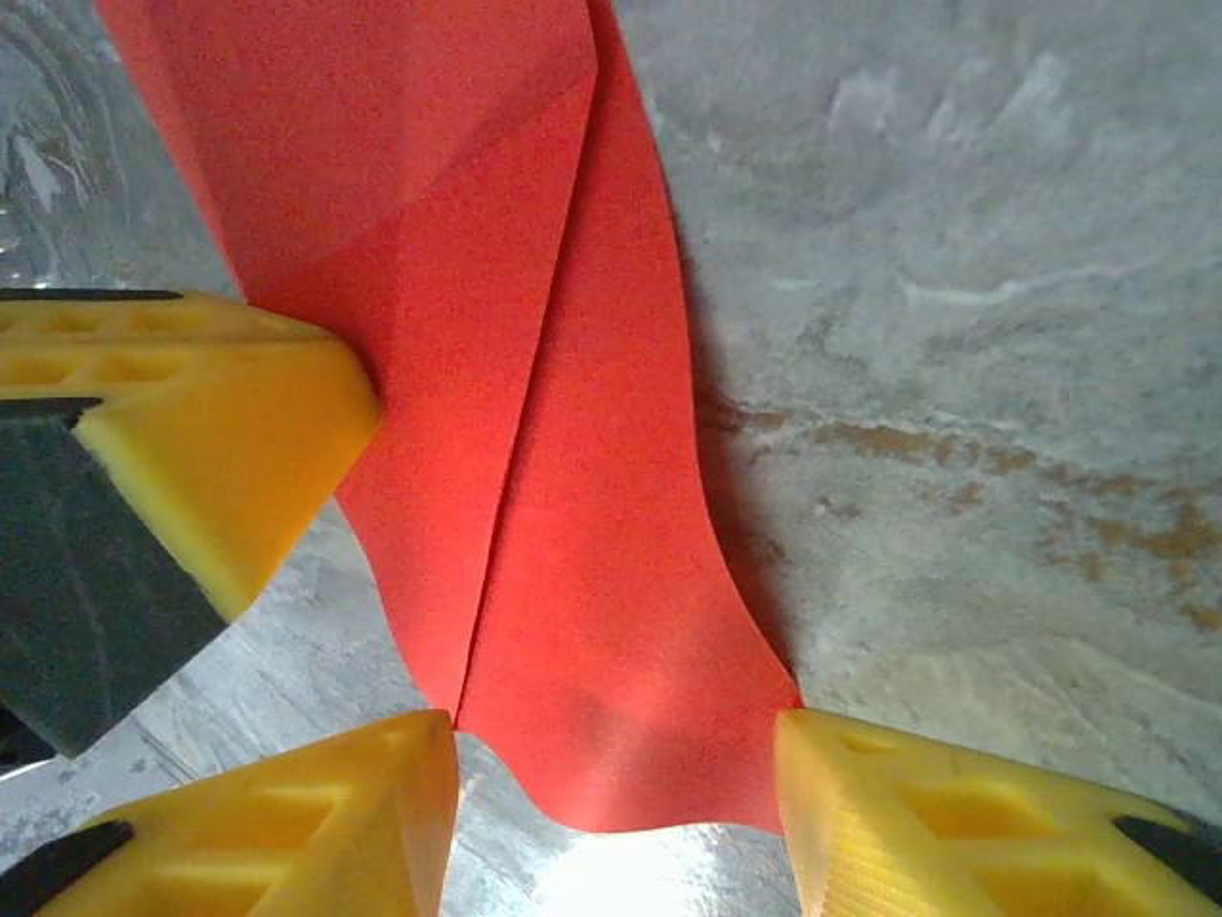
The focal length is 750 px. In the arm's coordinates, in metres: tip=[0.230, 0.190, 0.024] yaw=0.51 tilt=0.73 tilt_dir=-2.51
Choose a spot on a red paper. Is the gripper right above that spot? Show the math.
Red paper: pixel (573, 478)
Spot straight below the gripper: (674, 691)
Error right in the picture ≈ -0.017 m
Error up in the picture ≈ 0.027 m
Picture right, in the arm's axes = (cos(yaw), sin(yaw)) = (cos(0.51), sin(0.51)) = (0.873, 0.488)
Picture up, in the arm's axes = (-sin(yaw), cos(yaw)) = (-0.488, 0.873)
Move = error right · picture right + error up · picture up = -0.017 · (0.873, 0.488) + 0.027 · (-0.488, 0.873) = (-0.028, 0.015) m
Target = tip + move = (0.230, 0.190) + (-0.028, 0.015) = (0.202, 0.205) m
Distance to move = √((-0.028)² + 0.015²) = 0.032 m
Lined up (within 0.02 m)? 0.032 ≥ 0.02, so no
